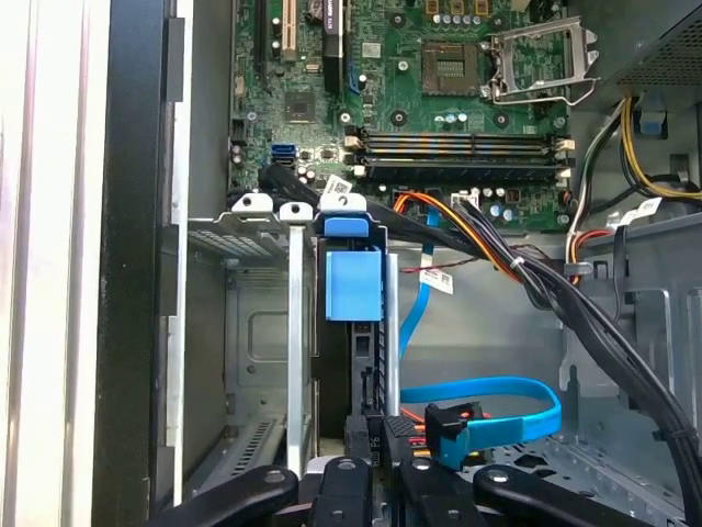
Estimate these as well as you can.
> Can you estimate how wide the small square chip at (298, 101) actually is? A rough figure will do. Reply in plain English.
About 21 mm across.
